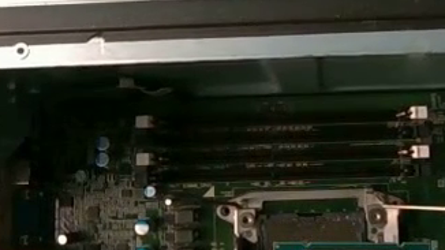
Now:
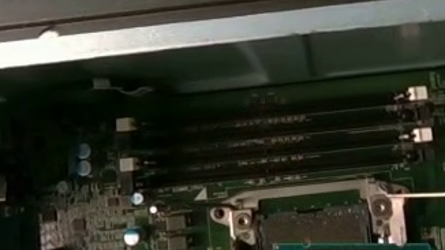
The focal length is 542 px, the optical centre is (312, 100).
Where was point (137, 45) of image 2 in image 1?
[172, 56]
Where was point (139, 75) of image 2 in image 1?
[162, 77]
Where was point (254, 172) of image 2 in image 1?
[260, 175]
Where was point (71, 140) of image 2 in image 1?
[91, 132]
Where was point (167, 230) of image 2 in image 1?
[175, 223]
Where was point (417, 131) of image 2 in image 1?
[415, 148]
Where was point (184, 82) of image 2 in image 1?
[202, 86]
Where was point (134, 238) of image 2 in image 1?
[144, 228]
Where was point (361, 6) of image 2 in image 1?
[370, 35]
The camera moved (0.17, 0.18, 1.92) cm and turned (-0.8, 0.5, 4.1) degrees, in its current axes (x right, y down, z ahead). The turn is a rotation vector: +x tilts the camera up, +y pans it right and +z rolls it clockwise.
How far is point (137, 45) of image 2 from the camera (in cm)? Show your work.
In image 1: (172, 56)
Lens distortion: small
With the camera's turn undone = (172, 56) rotated by (0.8, -0.5, -4.1) degrees = (164, 59)
Parallax in x = 164 - 137 = 27 px
Pixels from centre = 164 - 312 = -148 px
Depth = (focal length * move right - pixels from centre * move ahead) / parallax = (542 * 0.17 - (-148) * 1.92) / 27 = (92.14 - (-284.16)) / 27 = 376.3 / 27 = 13.9 cm
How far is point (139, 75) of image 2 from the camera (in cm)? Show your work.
In image 1: (162, 77)
Lens distortion: small
With the camera's turn undone = (162, 77) rotated by (0.8, -0.5, -4.1) degrees = (155, 80)
Parallax in x = 155 - 139 = 16 px
Pixels from centre = 155 - 312 = -157 px
Depth = (focal length * move right - pixels from centre * move ahead) / parallax = (542 * 0.17 - (-157) * 1.92) / 16 = (92.14 - (-301.44)) / 16 = 393.58 / 16 = 24.6 cm
